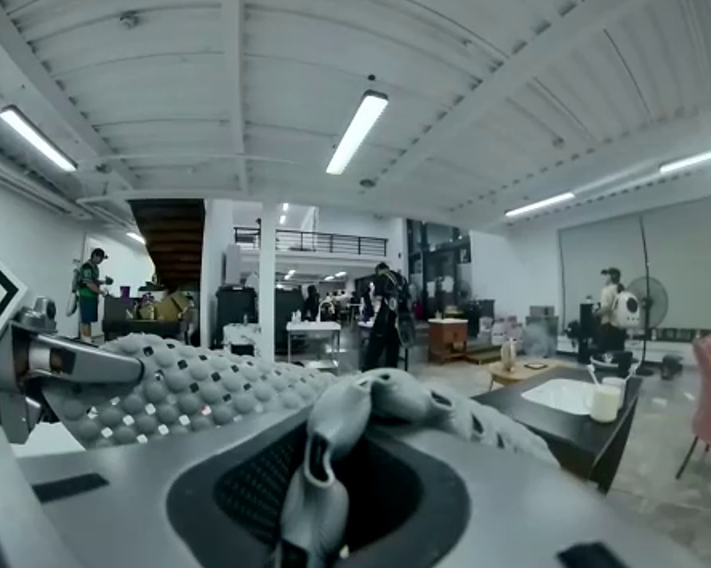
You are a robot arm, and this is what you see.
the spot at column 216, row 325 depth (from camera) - 3.2 metres
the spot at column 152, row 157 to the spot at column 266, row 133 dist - 1.6 metres
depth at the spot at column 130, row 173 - 2.3 metres
